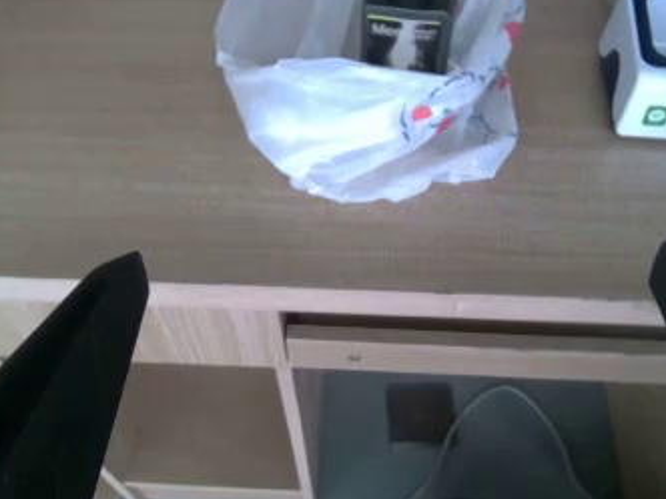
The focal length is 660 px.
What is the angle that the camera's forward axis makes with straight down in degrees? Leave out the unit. 37
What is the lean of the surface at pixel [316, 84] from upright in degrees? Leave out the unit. 23
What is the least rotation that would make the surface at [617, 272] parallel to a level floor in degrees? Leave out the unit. 0
